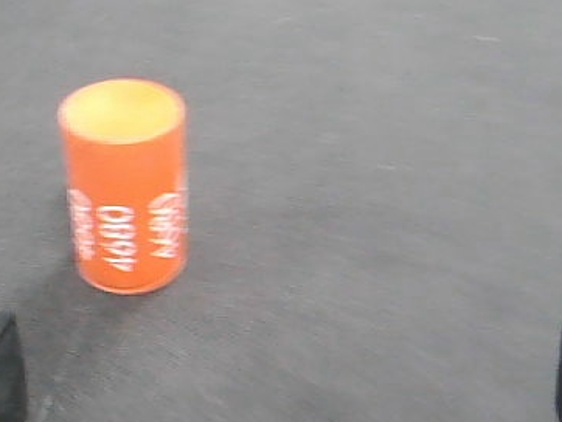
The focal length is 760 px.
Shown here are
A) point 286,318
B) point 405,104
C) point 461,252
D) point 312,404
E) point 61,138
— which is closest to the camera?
point 312,404

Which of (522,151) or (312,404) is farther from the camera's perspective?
(522,151)

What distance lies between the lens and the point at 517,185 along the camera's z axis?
40.1cm

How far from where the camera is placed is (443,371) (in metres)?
0.307

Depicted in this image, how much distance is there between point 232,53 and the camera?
47.5cm

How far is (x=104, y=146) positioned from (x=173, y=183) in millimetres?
35

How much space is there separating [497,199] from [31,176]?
0.230 m

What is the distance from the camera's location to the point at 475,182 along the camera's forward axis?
0.400 meters

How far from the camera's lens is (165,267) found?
316 millimetres

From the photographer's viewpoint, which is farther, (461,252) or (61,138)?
(61,138)

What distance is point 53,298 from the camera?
313mm

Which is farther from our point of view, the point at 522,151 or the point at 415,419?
the point at 522,151

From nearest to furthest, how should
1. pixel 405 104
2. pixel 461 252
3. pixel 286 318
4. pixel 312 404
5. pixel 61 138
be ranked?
1. pixel 312 404
2. pixel 286 318
3. pixel 461 252
4. pixel 61 138
5. pixel 405 104

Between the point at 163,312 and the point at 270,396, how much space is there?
5.6 centimetres

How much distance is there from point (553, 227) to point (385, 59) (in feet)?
0.536

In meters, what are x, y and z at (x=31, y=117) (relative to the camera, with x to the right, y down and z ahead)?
(-0.132, -0.050, 0.406)

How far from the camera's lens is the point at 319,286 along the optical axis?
0.333 meters

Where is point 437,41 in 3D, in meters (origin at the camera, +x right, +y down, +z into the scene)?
(0.105, -0.115, 0.512)

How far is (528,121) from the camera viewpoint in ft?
1.471

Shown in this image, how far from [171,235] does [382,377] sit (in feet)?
0.323

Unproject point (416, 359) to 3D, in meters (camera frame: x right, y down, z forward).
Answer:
(0.053, 0.058, 0.310)

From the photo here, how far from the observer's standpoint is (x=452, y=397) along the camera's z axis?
0.978 feet

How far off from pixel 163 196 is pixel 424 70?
0.247 m
